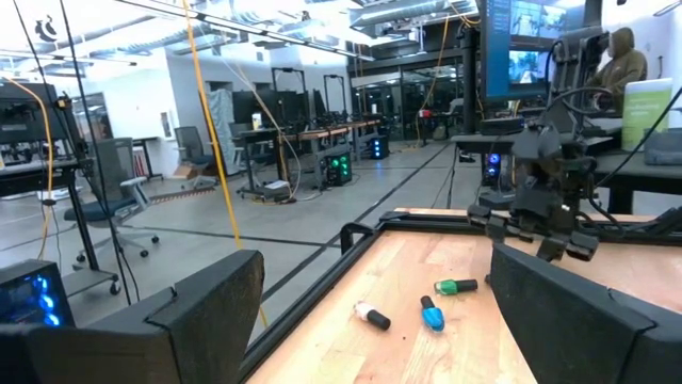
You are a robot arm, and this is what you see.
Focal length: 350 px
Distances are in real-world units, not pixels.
Operator: Please estimate how far point x=131, y=254 lies from point x=48, y=48.
Robot: That's roughly 4.60 m.
Operator: How far does the camera sit from point x=48, y=48?
Robot: About 5.48 m.
Operator: Depth-wise, which is further back, point x=640, y=100 or point x=182, y=207?
Robot: The more distant is point x=182, y=207.
Operator: Please verify whether the lens is less than 4.5 m from point x=131, y=254. Write 1 for yes and 0 for no.
Robot: 1
Operator: Checking: how far is point x=21, y=169 from my camera right now?
Robot: 2.05 m or so.
